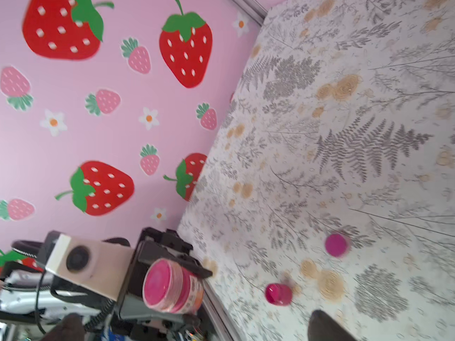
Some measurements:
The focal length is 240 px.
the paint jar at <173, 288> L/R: left
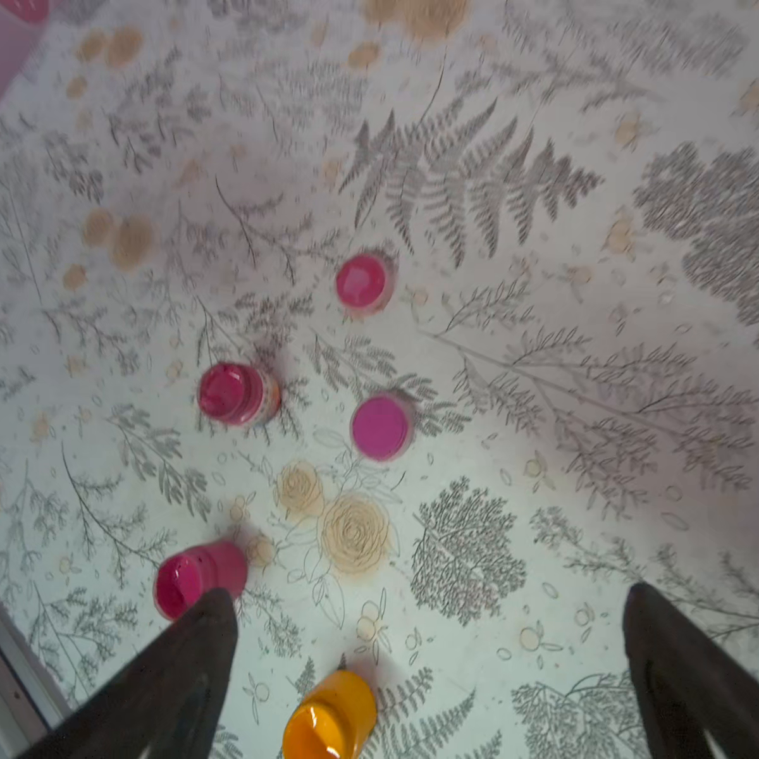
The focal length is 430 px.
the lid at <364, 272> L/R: left
